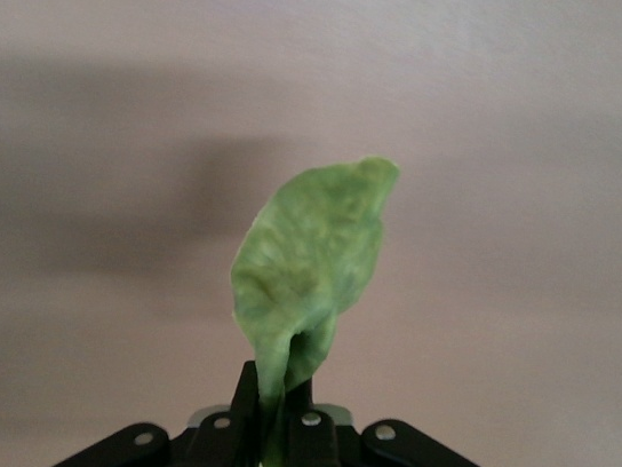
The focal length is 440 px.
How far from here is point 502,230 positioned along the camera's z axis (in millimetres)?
307

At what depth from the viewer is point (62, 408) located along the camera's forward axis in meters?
0.323

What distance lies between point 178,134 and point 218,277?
0.097 metres

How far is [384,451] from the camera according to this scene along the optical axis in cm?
10.5

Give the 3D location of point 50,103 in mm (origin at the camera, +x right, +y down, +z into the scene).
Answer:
(-148, -74, 247)

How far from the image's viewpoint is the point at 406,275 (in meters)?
0.312

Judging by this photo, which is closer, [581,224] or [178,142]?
[178,142]

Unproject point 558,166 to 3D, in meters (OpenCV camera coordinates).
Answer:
(0.165, -0.045, 0.293)

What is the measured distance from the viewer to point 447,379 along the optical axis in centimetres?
35.1

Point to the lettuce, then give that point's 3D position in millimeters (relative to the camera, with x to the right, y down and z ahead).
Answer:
[310,255], at (0, 7, 140)

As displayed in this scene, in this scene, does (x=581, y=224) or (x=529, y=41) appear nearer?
(x=529, y=41)

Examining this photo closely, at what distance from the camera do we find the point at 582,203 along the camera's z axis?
1.002 feet

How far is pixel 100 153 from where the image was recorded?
0.853 ft

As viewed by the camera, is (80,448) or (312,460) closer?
(312,460)

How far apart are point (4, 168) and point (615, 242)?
1.346ft

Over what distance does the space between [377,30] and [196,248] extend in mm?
174

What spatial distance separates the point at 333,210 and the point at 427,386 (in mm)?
258

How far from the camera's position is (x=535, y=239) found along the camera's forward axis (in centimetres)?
31.2
